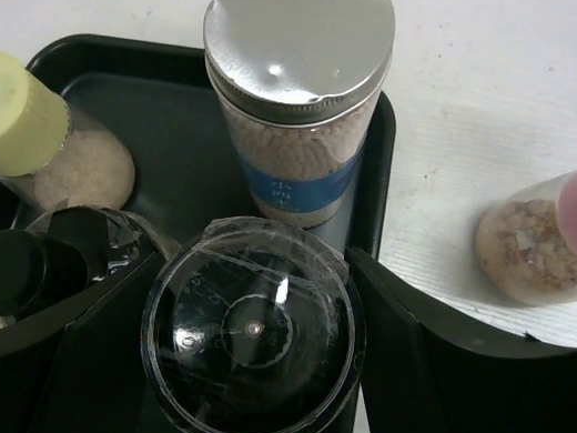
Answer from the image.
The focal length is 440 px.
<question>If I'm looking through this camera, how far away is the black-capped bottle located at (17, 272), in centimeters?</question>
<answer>12.1 centimeters</answer>
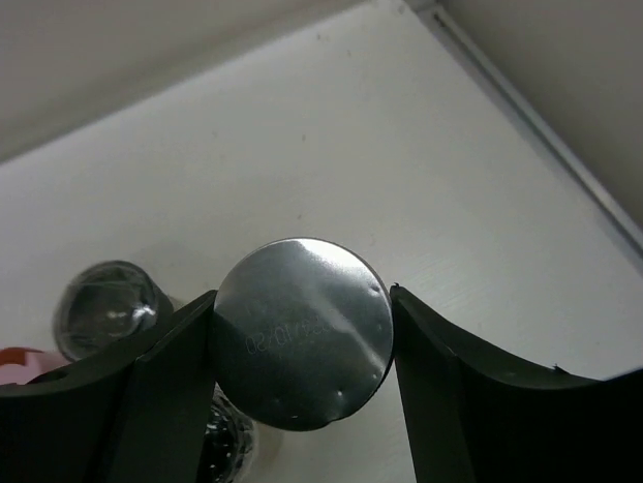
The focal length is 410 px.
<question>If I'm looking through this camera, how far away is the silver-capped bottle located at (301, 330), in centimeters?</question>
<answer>11.6 centimeters</answer>
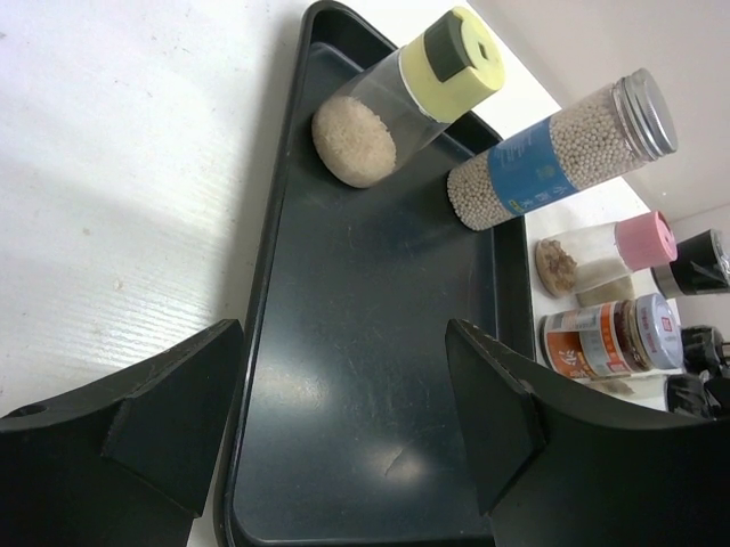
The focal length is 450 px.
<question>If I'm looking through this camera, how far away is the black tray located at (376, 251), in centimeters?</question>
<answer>29.2 centimeters</answer>
